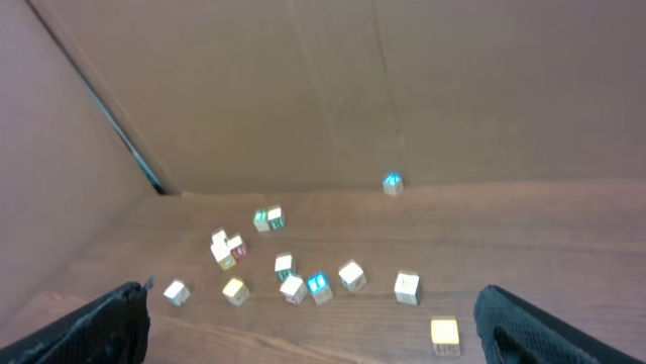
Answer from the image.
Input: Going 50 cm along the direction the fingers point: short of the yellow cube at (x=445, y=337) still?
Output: No
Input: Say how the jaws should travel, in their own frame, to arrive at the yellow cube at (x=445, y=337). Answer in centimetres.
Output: 15.1 cm right; 26.6 cm down; 21.0 cm forward
